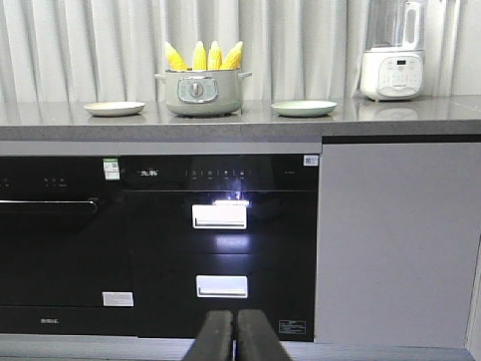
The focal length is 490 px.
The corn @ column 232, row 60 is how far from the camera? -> 1.520 meters
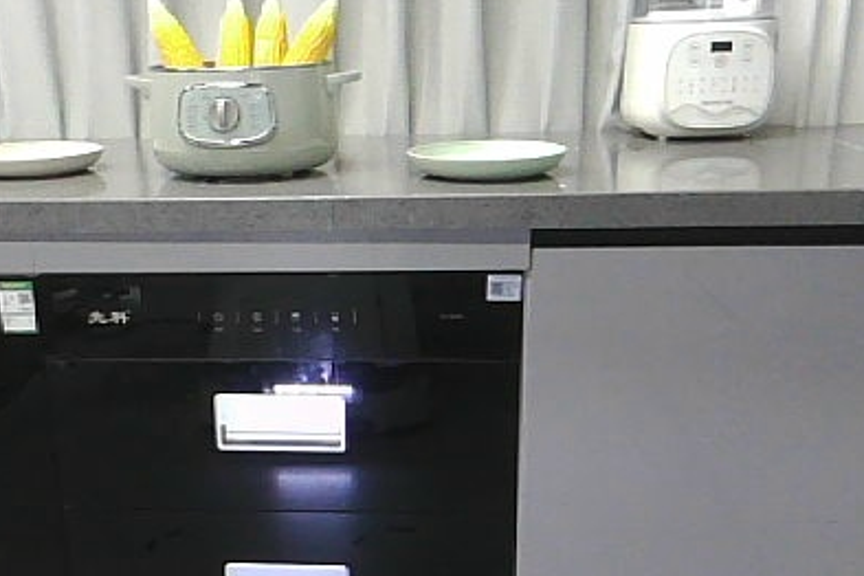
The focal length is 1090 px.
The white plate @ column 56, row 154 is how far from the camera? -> 1.442 meters
